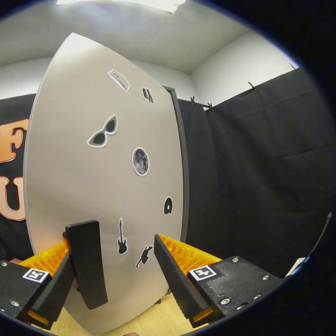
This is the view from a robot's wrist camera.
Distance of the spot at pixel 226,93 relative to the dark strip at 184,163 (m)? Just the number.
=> 1.496
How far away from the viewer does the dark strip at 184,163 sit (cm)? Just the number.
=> 37.5
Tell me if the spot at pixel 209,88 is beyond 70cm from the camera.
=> yes
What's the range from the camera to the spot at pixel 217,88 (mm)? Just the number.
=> 1490
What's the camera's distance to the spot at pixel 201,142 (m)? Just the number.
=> 1.087
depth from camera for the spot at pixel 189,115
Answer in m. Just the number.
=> 1.106
